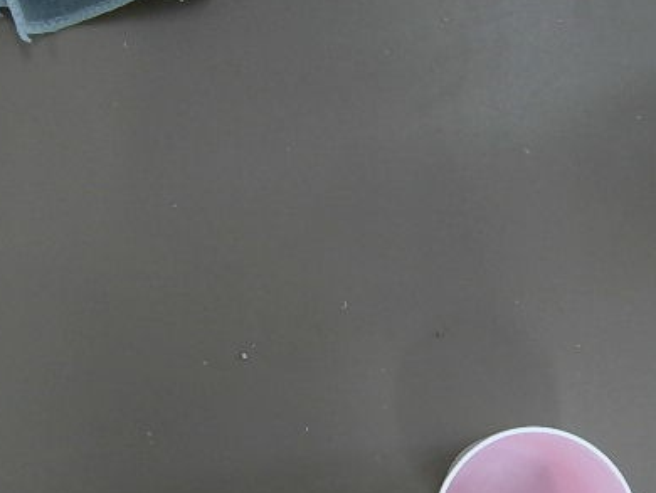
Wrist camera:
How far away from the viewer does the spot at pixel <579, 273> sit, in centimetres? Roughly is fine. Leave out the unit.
37
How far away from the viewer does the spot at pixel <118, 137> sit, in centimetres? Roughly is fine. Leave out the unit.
40
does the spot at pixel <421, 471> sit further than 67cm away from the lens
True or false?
False
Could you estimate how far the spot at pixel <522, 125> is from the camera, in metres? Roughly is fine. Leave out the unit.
0.39
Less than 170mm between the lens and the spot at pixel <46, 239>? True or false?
False
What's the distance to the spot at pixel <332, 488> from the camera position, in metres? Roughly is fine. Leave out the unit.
0.37
